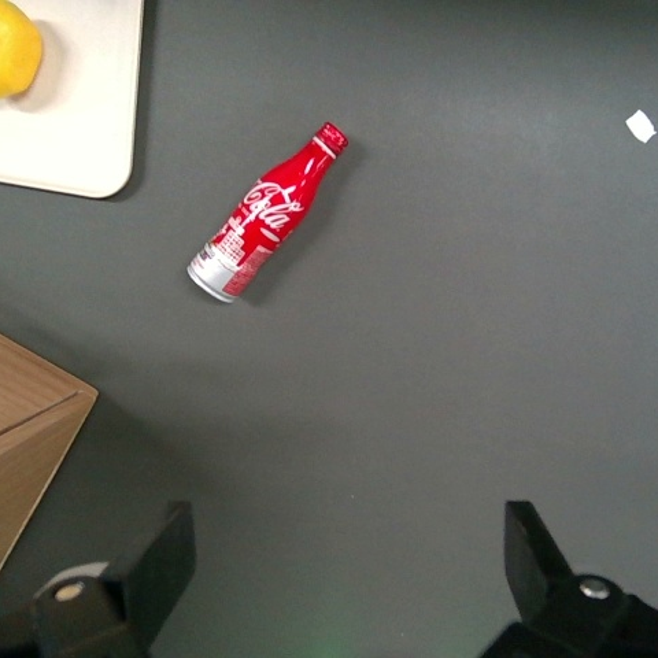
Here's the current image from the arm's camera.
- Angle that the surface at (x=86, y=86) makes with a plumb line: 89 deg
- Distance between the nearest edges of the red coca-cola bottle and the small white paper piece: 27 cm
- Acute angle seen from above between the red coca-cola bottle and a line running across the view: 49 deg
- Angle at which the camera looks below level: 78 deg
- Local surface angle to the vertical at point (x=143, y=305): 90 deg
